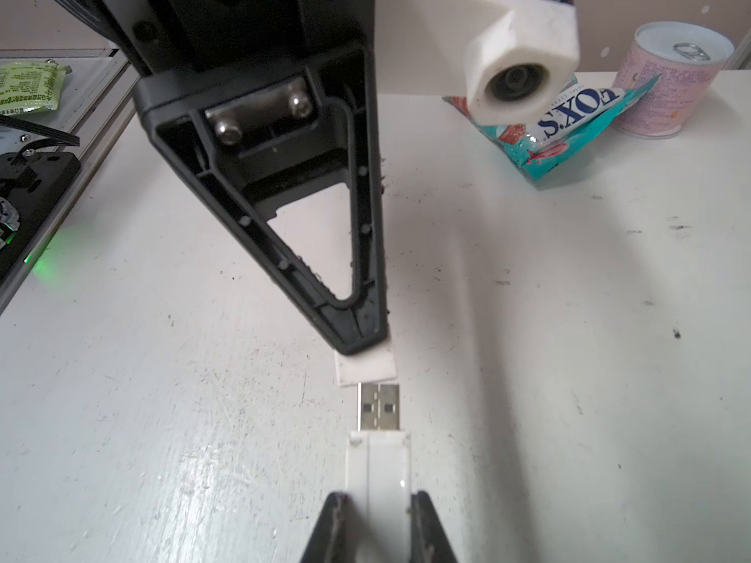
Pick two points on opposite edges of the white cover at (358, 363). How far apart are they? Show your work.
Actual size ≈ 1.8 cm
Edges: (334, 368), (395, 358)
Size in pixels = √((395 - 334)² + (368 - 358)²) = 62 px
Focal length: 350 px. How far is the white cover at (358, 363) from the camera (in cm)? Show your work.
Distance from the camera = focal length · actual size / size in pixels = 350 · 1.8 / 62 = 10.2 cm
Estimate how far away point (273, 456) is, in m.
0.187
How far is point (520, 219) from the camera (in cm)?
27.6
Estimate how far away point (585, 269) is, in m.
0.250
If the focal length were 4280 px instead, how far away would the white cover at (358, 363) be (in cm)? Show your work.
Distance from the camera = focal length · actual size / size in pixels = 4280 · 1.8 / 62 = 124.3 cm
